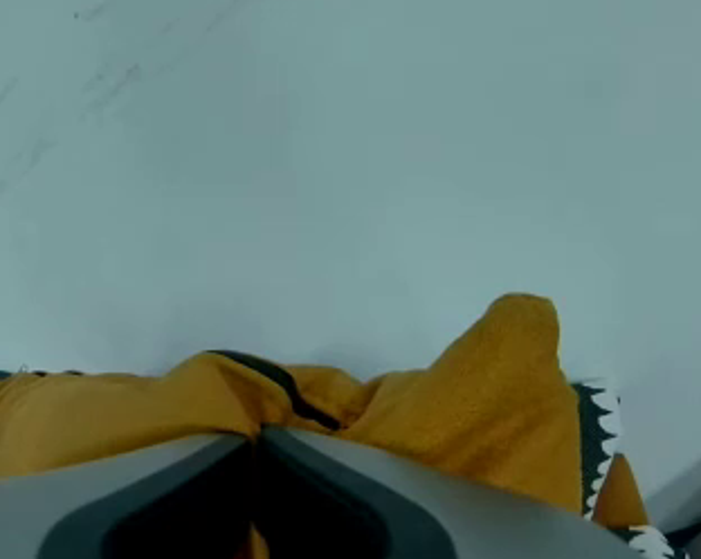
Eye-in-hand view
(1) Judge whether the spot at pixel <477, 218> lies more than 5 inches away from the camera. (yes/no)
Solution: Yes.
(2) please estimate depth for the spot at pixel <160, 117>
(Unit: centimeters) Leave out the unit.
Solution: 17.4
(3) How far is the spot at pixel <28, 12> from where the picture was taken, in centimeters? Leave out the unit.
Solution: 12.6
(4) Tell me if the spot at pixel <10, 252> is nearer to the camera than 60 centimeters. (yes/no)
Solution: Yes.
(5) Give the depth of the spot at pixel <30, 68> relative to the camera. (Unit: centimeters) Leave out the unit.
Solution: 14.9
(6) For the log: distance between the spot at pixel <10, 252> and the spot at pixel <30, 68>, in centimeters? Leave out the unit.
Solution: 22.1
